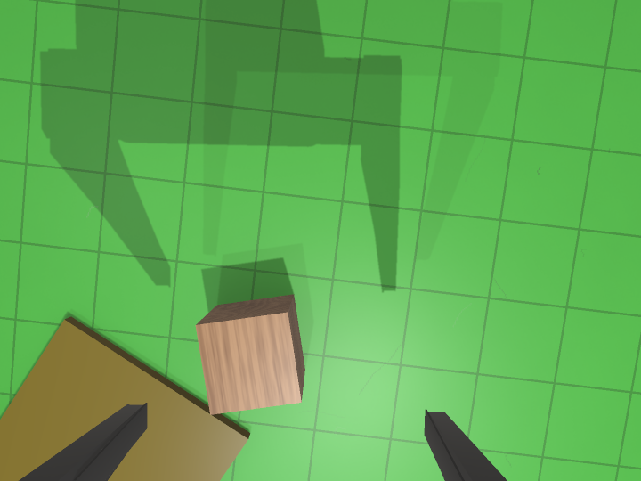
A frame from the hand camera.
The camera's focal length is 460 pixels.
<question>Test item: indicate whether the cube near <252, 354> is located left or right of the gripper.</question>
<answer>left</answer>
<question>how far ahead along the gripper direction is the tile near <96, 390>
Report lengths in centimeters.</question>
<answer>6.4</answer>
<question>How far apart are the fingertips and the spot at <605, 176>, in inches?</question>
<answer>6.7</answer>
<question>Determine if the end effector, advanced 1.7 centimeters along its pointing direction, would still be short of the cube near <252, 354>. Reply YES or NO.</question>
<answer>YES.</answer>
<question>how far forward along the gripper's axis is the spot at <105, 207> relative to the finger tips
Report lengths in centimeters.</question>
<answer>6.8</answer>
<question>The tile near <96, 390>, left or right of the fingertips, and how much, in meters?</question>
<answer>left: 0.090</answer>
